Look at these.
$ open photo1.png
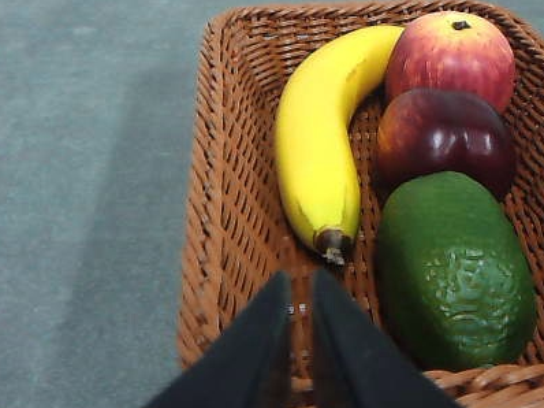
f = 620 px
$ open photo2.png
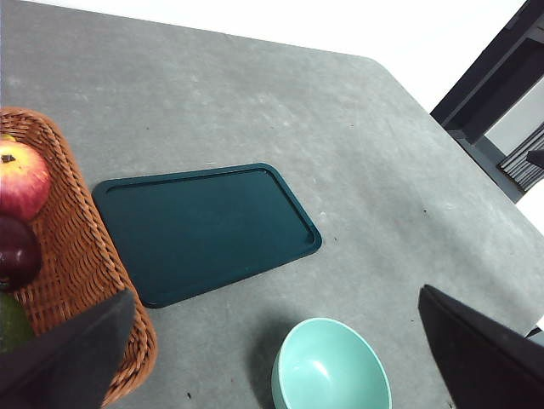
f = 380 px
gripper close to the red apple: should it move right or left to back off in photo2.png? right
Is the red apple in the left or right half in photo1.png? right
